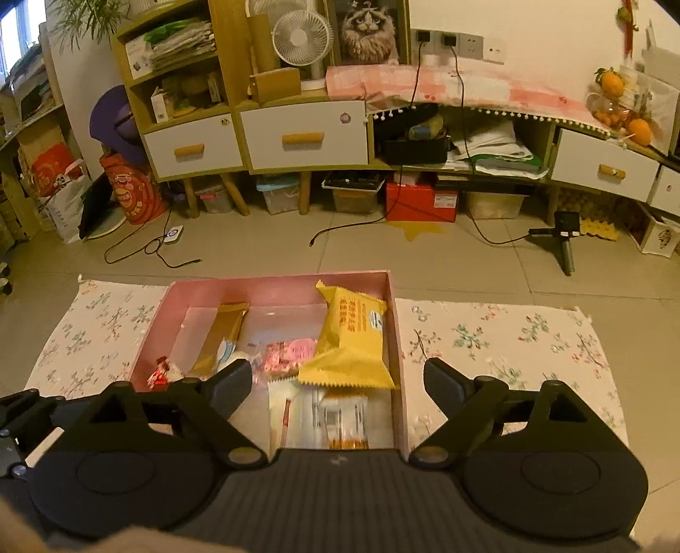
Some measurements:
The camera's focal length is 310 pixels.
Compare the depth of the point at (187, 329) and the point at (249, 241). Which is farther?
point at (249, 241)
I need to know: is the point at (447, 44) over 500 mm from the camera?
yep
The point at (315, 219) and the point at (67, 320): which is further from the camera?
point at (315, 219)
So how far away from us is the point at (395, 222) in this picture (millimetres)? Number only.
1003
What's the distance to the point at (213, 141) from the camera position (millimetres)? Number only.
873
